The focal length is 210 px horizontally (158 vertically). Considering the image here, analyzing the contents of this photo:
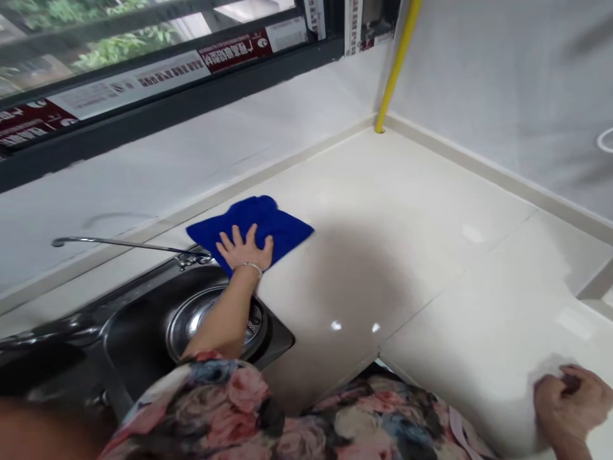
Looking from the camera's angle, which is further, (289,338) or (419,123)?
(419,123)

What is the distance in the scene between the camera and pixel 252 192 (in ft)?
1.924

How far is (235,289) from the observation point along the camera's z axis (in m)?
0.411

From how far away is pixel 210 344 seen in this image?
0.329m

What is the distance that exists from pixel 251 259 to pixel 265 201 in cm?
20.4

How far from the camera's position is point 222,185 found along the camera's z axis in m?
0.558

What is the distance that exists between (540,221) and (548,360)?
39.2 cm

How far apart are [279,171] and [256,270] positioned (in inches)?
14.38

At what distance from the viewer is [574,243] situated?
398 mm

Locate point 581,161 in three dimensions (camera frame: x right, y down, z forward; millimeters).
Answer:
(545, -181, 325)

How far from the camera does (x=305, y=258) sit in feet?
1.563

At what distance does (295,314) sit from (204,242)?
0.313 m

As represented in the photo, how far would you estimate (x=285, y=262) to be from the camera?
485 mm

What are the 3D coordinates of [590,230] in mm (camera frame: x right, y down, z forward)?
(707, 3, 406)

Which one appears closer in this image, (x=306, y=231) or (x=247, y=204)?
(x=306, y=231)

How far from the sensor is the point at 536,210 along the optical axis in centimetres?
43.9

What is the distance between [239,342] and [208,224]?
1.186 feet

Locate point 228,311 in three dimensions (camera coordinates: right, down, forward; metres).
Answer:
(-0.125, 0.178, 0.373)

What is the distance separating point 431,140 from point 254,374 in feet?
2.490

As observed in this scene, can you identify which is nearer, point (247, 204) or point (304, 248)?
point (304, 248)

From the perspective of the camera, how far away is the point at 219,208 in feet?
1.888
